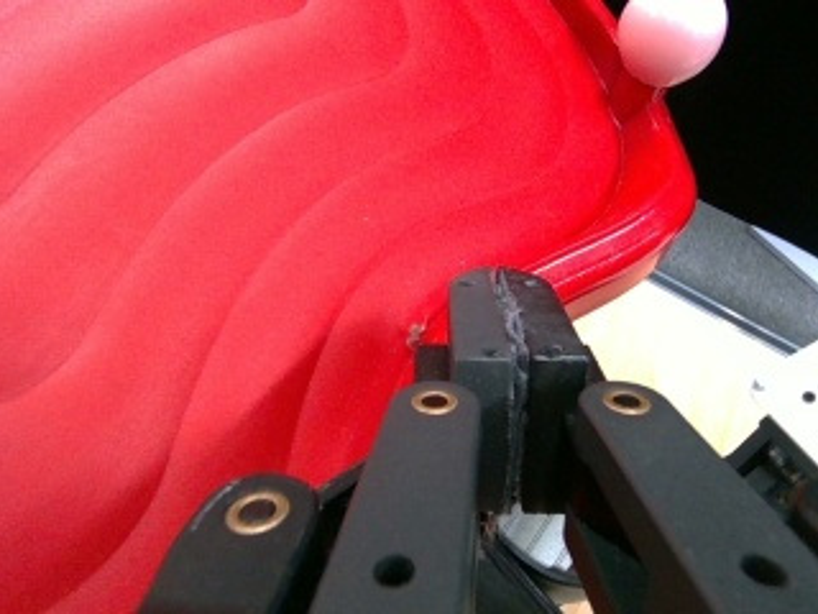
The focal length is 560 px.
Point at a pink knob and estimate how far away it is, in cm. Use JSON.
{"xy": [668, 31], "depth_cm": 15.9}
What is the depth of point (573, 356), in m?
0.079
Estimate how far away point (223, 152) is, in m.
0.109
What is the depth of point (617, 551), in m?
0.072
